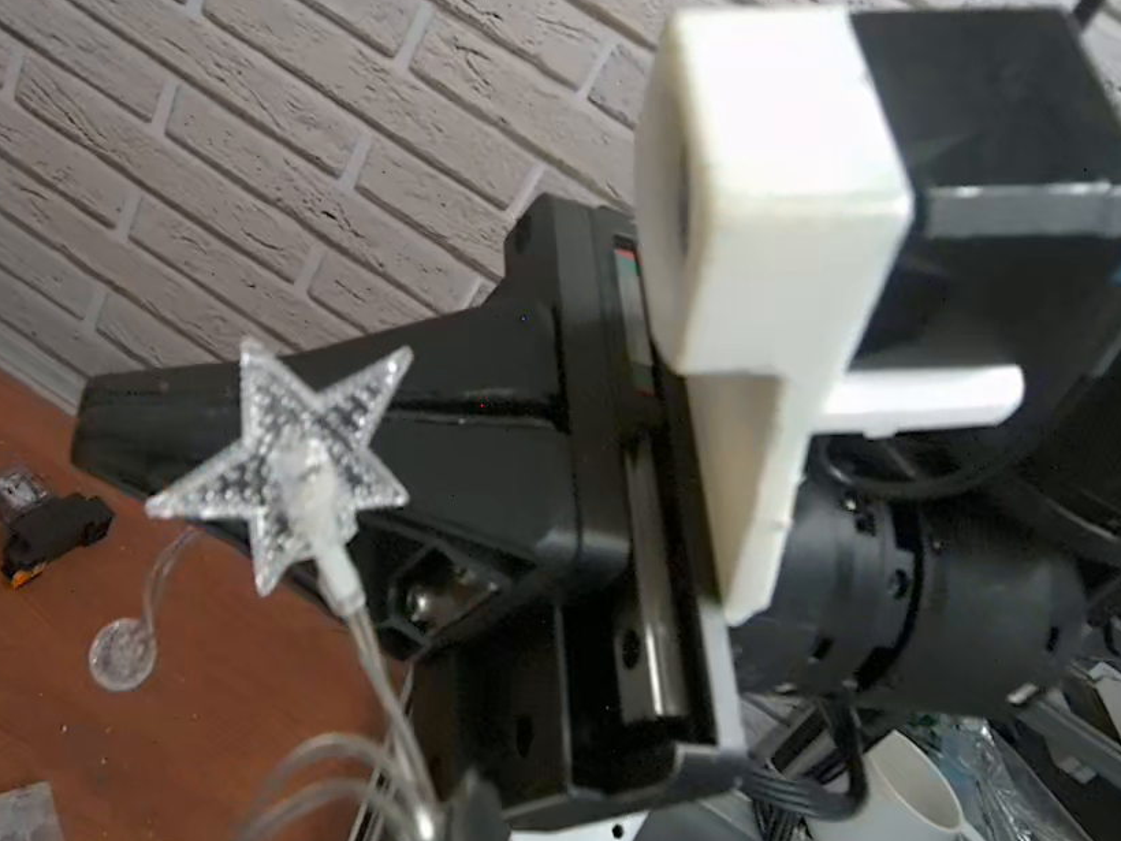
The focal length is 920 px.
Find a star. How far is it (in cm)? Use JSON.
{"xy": [272, 490], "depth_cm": 12.8}
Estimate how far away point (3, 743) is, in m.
0.498
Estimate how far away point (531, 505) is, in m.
0.156
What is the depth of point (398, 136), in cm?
64.0
